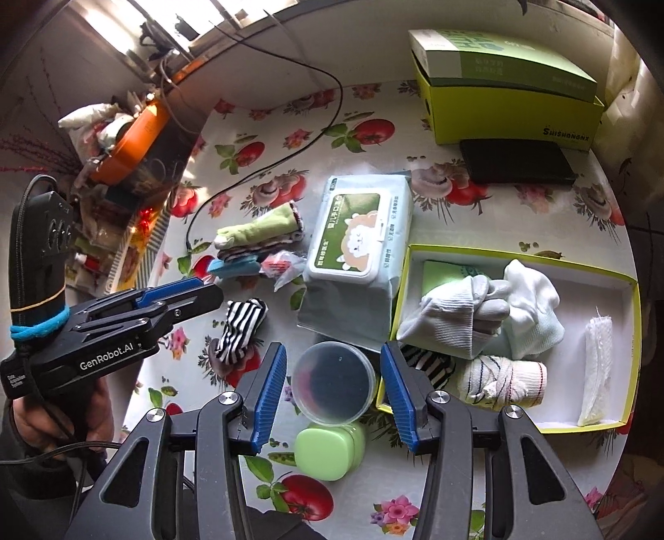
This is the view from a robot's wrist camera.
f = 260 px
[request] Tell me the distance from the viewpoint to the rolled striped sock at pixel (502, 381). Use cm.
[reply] About 15.4 cm.
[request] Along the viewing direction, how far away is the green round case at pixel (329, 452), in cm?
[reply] About 17.3 cm.
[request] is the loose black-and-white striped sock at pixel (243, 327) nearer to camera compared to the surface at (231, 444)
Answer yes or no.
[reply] No.
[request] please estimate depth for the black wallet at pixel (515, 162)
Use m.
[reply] About 0.237 m.
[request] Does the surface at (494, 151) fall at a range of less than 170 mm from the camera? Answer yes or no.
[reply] No.
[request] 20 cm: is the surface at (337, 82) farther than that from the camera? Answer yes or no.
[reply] Yes.
